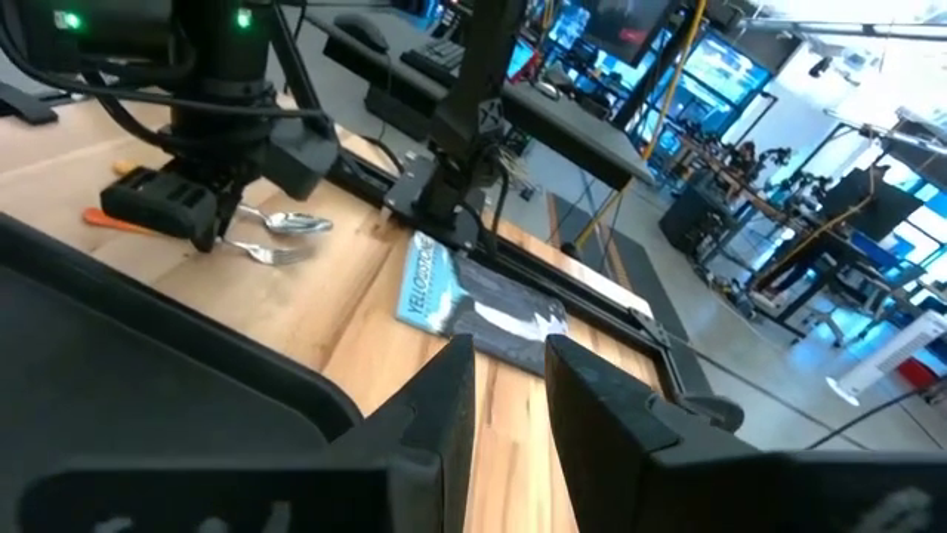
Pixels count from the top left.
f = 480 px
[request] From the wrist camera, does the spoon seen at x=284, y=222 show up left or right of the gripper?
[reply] left
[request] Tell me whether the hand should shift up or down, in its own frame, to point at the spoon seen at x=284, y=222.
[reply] down
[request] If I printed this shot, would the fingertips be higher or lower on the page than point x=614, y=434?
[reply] higher
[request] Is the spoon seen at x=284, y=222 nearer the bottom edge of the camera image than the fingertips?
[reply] no
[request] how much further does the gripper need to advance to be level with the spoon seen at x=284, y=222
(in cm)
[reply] 35.9
